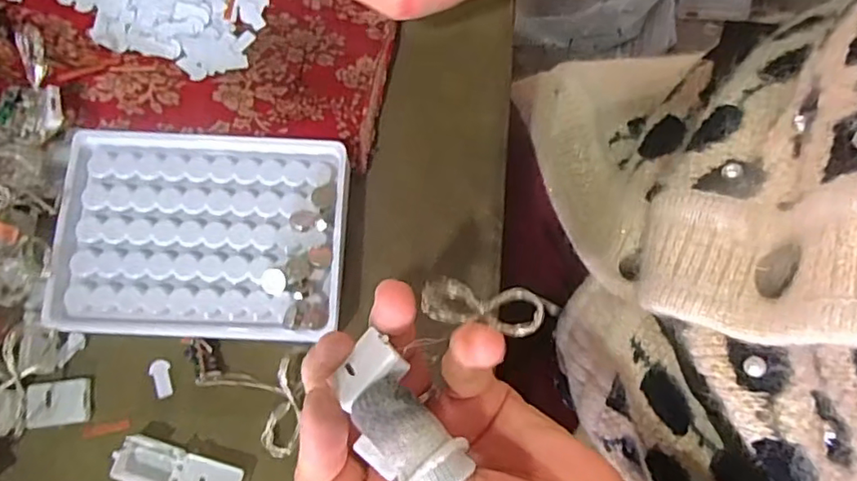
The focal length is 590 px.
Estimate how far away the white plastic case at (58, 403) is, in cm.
27.4
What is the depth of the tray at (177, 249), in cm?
27.5
